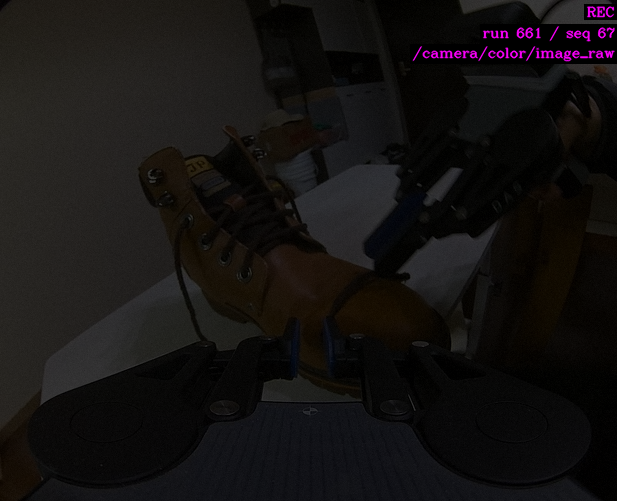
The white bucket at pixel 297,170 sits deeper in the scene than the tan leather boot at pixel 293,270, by 1.9 metres.
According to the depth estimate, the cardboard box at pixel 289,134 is 2.0 metres from the camera.
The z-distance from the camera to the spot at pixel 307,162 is 2.1 metres.
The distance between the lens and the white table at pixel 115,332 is 0.3 metres.
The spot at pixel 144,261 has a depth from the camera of 1.6 metres.
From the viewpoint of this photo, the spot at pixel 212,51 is 1.6 metres away.
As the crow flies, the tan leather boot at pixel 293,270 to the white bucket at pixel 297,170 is 2.0 metres.
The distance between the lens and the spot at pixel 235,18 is 1.7 metres.
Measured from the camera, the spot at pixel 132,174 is 1.5 metres away.
